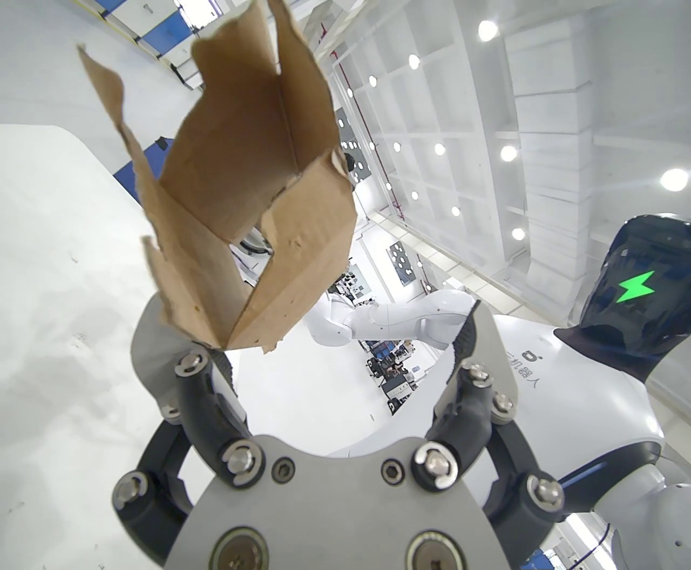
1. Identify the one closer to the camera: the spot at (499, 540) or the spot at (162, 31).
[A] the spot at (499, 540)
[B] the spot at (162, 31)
[A] the spot at (499, 540)
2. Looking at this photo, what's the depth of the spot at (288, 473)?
0.2 feet
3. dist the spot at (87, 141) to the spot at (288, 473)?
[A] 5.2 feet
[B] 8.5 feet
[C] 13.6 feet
[B] 8.5 feet
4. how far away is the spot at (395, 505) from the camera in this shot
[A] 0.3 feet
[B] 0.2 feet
[B] 0.2 feet
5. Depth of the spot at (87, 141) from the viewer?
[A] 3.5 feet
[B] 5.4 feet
[B] 5.4 feet
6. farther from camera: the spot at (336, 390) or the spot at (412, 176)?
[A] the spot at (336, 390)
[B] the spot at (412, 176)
[B] the spot at (412, 176)
